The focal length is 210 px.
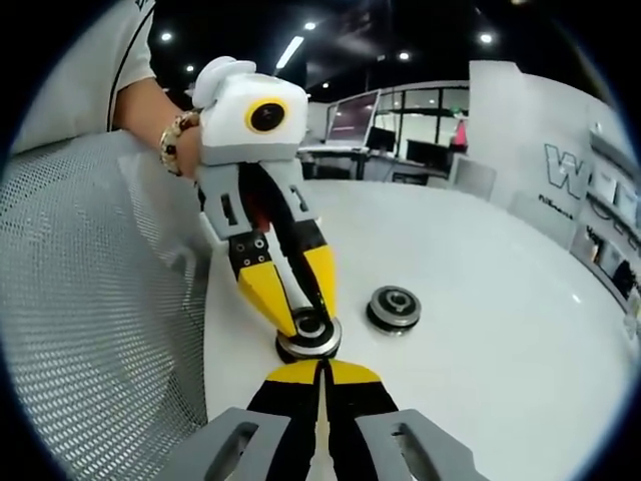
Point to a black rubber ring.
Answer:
[292, 351]

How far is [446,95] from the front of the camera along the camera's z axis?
7.488ft

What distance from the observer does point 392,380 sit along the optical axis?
0.379 ft

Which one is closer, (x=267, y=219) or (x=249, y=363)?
(x=249, y=363)

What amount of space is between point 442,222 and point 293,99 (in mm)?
400

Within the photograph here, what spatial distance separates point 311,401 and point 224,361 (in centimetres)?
8.4

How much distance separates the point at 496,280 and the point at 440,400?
0.218 m

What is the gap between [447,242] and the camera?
31.4 cm

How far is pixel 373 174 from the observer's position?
211.4 cm

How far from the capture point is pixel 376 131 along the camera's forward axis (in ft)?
7.783

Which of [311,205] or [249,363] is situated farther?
[311,205]

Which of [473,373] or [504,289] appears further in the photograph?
[504,289]

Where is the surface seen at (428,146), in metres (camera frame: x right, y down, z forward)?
(1.655, -1.715, 2.714)

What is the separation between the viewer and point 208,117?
0.096 metres

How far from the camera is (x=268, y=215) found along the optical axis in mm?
164

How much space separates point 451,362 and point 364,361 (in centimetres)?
7.0

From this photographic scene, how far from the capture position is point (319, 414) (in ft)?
0.314

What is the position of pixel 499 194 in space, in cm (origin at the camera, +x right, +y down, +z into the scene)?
(175.1, -60.6, 149.6)
